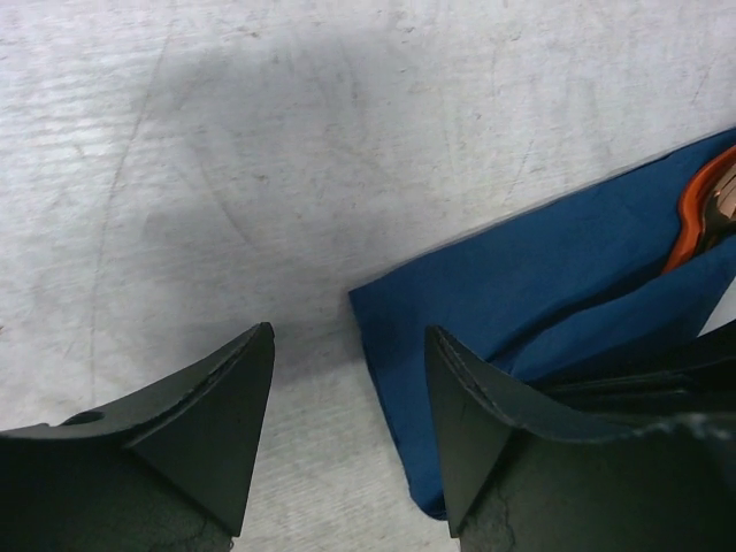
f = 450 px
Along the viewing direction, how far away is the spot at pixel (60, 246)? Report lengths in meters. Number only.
0.127
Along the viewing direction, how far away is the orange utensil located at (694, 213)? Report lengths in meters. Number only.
0.194
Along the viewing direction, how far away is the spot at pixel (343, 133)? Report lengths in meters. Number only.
0.142
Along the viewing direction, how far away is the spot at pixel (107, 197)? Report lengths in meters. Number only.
0.127
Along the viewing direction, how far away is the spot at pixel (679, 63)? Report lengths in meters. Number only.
0.173
